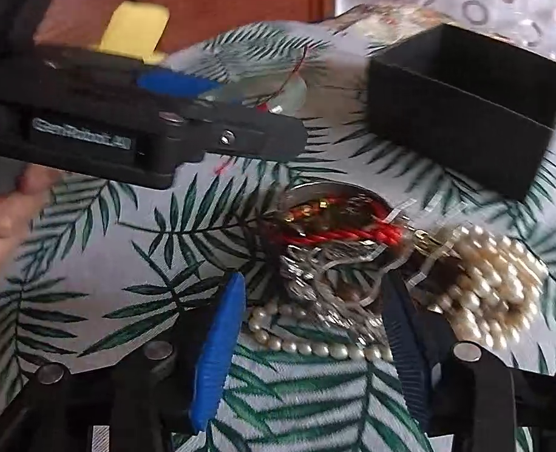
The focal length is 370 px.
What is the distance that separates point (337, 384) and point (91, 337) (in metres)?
0.118

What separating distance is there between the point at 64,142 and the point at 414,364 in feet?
0.330

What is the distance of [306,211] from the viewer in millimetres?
185

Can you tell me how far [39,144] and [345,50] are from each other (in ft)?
1.161

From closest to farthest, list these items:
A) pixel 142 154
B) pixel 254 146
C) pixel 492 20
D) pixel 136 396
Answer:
pixel 136 396
pixel 142 154
pixel 254 146
pixel 492 20

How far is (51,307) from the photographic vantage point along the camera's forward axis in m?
0.175

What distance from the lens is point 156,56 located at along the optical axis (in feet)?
2.098

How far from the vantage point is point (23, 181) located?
0.403 feet

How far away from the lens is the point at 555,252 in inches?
6.70

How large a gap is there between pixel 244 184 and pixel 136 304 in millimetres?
99

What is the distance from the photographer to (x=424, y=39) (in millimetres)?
252

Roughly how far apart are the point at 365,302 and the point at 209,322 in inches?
3.18

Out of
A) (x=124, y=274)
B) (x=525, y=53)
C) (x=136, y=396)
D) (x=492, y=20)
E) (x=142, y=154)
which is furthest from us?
(x=492, y=20)

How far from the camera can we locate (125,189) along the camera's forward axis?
0.236 metres

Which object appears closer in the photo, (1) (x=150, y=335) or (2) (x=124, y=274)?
(1) (x=150, y=335)

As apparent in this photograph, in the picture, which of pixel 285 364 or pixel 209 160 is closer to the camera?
pixel 285 364

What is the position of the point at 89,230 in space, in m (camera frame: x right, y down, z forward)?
(-0.118, 0.005, 0.213)

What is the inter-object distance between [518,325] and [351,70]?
10.85 inches

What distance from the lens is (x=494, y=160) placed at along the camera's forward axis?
0.633 feet

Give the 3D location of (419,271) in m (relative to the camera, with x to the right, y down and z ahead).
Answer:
(0.062, 0.021, 0.157)

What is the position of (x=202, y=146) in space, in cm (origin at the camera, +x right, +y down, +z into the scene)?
(-2.4, -2.5, 11.6)

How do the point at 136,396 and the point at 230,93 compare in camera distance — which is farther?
the point at 230,93

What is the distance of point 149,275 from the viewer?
0.189 metres
